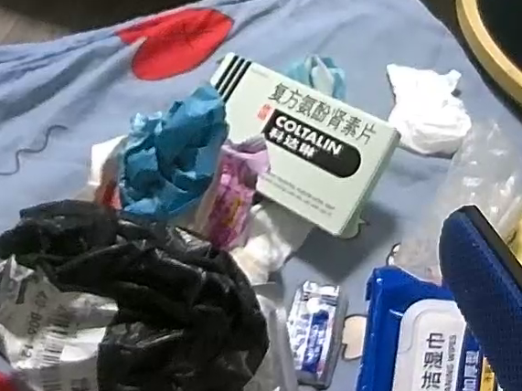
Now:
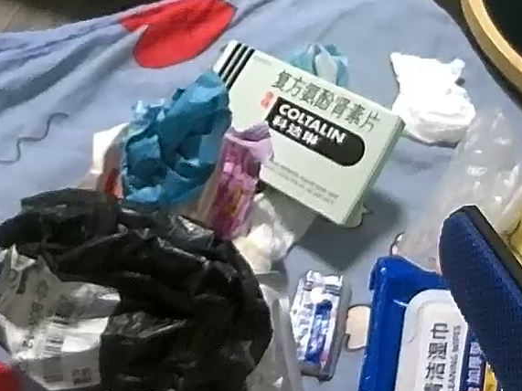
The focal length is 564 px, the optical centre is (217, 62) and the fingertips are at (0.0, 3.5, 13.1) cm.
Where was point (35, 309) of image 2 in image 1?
[34, 319]
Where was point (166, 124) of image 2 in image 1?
[164, 136]
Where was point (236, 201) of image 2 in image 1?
[233, 212]
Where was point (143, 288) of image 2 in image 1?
[141, 299]
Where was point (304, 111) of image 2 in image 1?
[301, 123]
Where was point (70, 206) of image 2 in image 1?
[69, 218]
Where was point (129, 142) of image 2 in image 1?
[127, 154]
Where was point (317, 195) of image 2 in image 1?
[314, 207]
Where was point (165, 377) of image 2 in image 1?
[163, 387]
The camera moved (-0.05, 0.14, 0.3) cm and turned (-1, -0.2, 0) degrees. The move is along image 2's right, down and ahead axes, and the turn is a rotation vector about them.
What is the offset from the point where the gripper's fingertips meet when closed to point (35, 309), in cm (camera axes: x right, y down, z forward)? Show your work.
Same point in image 1: (34, 319)
Lens distortion: too large to triangulate
Depth ≈ 22.8 cm
Right of the camera ≈ -8.2 cm
Down from the camera ≈ 11.1 cm
From the fingertips = (right, down, depth) − fingertips = (-8.2, 11.1, 22.8) − (0.0, 3.5, 13.1) = (-8.2, 7.6, 9.7) cm
Between the fingers? no
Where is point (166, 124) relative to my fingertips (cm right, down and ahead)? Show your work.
Same point in image 1: (164, 136)
Lens distortion: small
Corrected for the turn = (164, 136) rotated by (1, 0.2, 0) degrees = (166, 126)
Disparity in y = 126 − 124 = 2 px, too small to triangulate
Depth ≈ 27.1 cm
Right of the camera = (x − centre x) × depth / focal length = (166 − 217) × 27.1 / 564 = -2.5 cm
Down from the camera = (y − centre y) × depth / focal length = (124 − 62) × 27.1 / 564 = 3.0 cm
From the fingertips = (right, down, depth) − fingertips = (-2.5, 3.0, 27.1) − (0.0, 3.5, 13.1) = (-2.5, -0.5, 14.0) cm
Between the fingers? no
